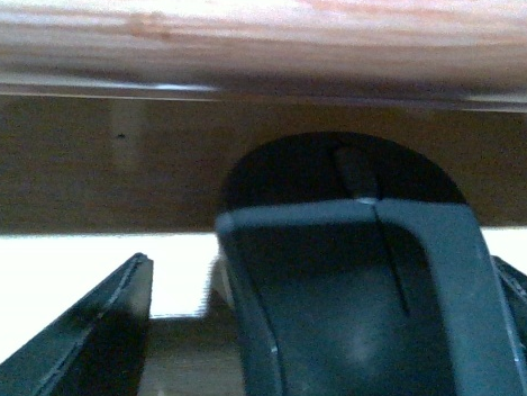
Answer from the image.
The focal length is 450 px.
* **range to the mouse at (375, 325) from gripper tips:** 26 millimetres
